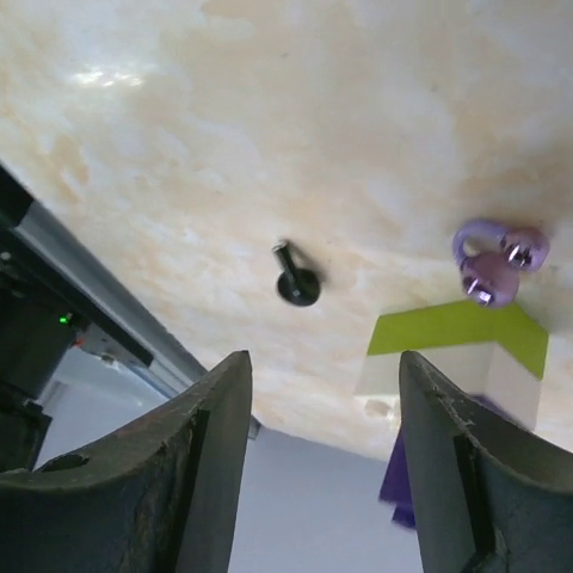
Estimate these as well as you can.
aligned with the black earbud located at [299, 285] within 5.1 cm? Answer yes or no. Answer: yes
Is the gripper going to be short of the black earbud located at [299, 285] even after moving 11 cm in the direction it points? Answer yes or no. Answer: no
